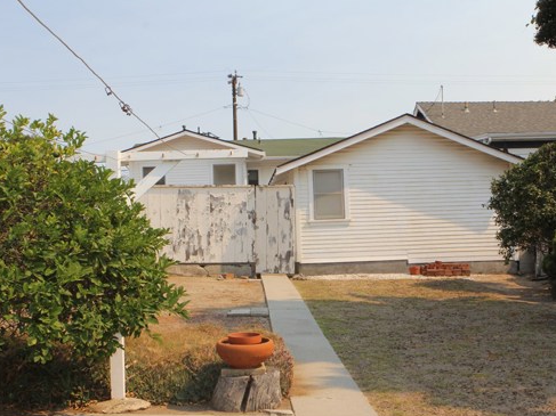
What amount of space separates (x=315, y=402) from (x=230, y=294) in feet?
25.7

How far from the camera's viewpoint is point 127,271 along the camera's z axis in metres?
5.36

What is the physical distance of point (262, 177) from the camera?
25914mm

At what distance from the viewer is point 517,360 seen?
796cm

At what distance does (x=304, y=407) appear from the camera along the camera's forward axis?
6413 mm

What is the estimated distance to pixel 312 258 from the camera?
1789cm

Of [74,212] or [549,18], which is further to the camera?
[549,18]

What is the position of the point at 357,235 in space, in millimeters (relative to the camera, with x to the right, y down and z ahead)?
(2037, 698, 18038)

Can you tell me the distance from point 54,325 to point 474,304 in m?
9.10

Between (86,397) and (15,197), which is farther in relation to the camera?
(86,397)

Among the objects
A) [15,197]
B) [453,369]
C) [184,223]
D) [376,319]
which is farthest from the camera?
[184,223]

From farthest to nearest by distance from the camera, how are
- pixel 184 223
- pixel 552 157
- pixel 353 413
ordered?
1. pixel 184 223
2. pixel 552 157
3. pixel 353 413

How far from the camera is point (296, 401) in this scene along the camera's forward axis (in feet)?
21.6

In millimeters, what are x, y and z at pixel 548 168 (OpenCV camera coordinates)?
(5384, -796, 13964)

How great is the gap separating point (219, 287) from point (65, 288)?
33.3 ft

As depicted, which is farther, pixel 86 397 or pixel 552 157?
pixel 552 157

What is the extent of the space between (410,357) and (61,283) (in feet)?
15.4

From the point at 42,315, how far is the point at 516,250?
12.1m

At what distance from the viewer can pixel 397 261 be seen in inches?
713

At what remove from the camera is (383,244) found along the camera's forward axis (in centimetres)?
1809

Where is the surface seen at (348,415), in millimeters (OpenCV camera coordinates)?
(617, 1810, 6152)

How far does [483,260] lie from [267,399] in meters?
13.0

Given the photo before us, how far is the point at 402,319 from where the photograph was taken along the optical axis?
11.0 metres
